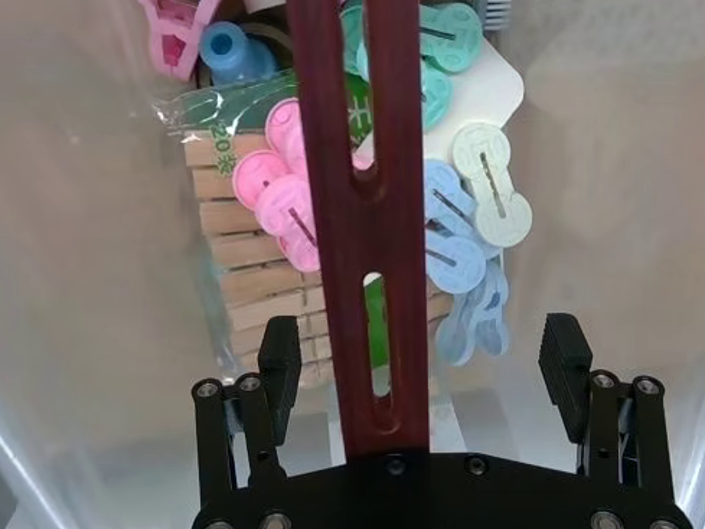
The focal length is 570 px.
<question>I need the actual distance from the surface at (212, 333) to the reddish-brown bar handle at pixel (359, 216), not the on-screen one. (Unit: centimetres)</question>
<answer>~22.5 centimetres</answer>
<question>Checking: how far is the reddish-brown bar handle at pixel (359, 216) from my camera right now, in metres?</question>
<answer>I'd say 0.108 metres.</answer>
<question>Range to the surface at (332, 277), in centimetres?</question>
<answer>11.3 centimetres from the camera.</answer>
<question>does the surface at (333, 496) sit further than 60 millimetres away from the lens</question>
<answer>yep</answer>
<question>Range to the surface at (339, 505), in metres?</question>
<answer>It's roughly 0.115 metres from the lens.</answer>
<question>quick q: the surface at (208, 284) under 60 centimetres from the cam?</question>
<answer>yep</answer>
